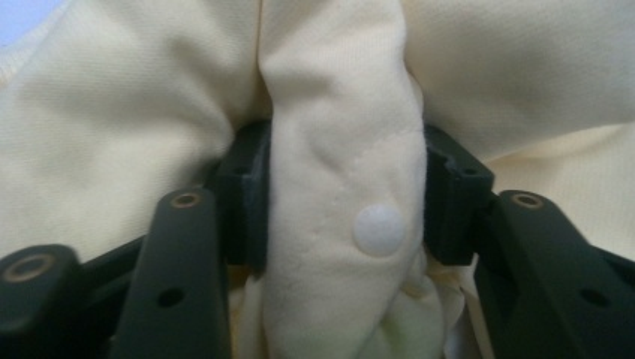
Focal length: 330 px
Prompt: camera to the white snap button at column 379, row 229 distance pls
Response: 6.1cm.

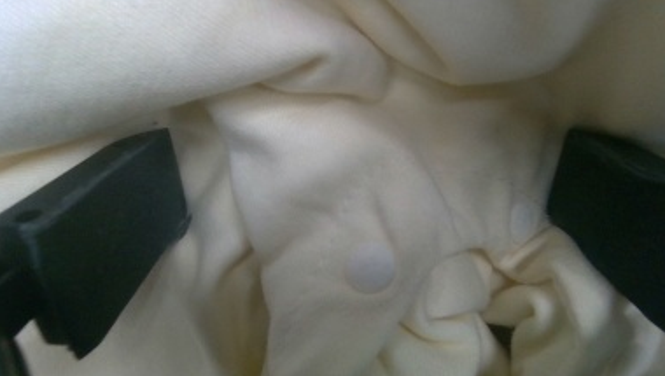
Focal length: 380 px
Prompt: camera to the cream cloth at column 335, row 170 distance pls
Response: 7.0cm.

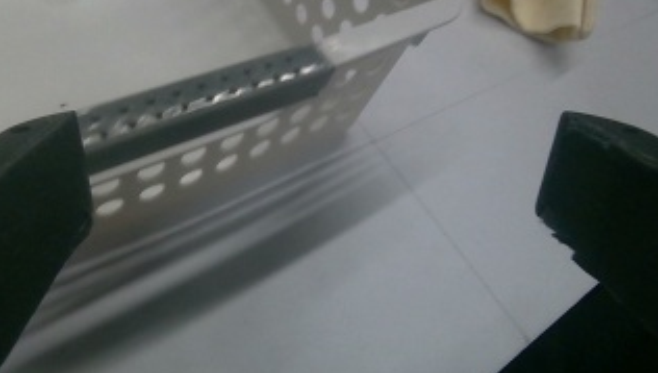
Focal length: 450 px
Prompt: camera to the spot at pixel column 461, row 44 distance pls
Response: 28.0cm.

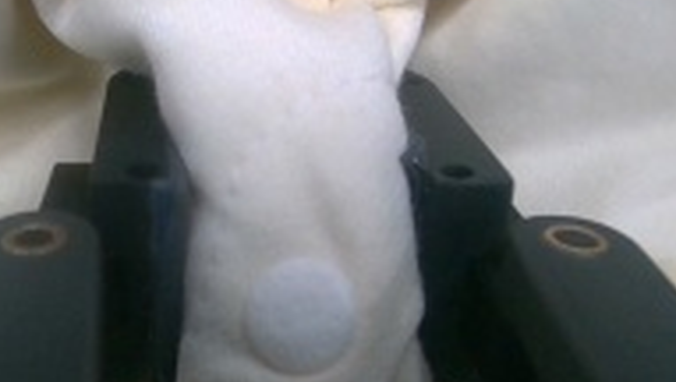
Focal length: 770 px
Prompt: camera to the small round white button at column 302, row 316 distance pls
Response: 8.0cm.

